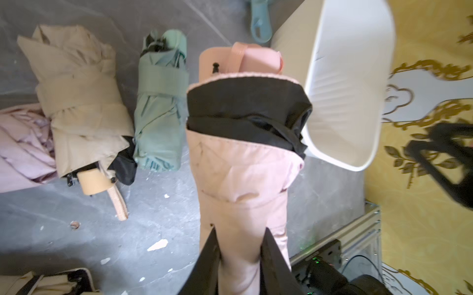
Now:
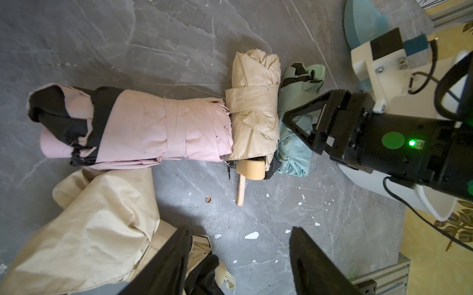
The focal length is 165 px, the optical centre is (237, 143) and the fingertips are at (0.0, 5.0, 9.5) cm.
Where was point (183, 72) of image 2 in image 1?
out of view
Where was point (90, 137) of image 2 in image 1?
out of view
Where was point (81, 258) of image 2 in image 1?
out of view
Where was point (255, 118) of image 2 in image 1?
[64, 118]
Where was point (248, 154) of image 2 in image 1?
[71, 166]
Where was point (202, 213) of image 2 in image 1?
[71, 243]
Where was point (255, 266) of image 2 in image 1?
[174, 274]
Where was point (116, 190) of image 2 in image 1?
out of view
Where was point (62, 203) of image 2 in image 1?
out of view
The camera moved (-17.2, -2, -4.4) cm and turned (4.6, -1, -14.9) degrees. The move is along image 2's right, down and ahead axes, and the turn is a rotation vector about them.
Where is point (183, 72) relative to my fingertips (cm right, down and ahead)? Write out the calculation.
Same point in image 1: out of view, so can't triangulate
Estimated depth ≈ 21.7 cm
Right of the camera ≈ -7.1 cm
Down from the camera ≈ -8.7 cm
From the fingertips = (right, down, depth) − fingertips = (-7.1, -8.7, 21.7) − (0.0, 5.0, 9.5) = (-7.1, -13.7, 12.2) cm
Between the fingers? no
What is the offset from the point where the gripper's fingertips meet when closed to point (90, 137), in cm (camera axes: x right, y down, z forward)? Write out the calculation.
Same point in image 1: out of view, so can't triangulate
Estimated depth ≈ 13.5 cm
Right of the camera = (x − centre x) × depth / focal length = (90 − 237) × 13.5 / 165 = -12.0 cm
Down from the camera = (y − centre y) × depth / focal length = (137 − 143) × 13.5 / 165 = -0.5 cm
From the fingertips = (right, down, depth) − fingertips = (-12.0, -0.5, 13.5) − (0.0, 5.0, 9.5) = (-12.0, -5.5, 4.0) cm
Between the fingers? no
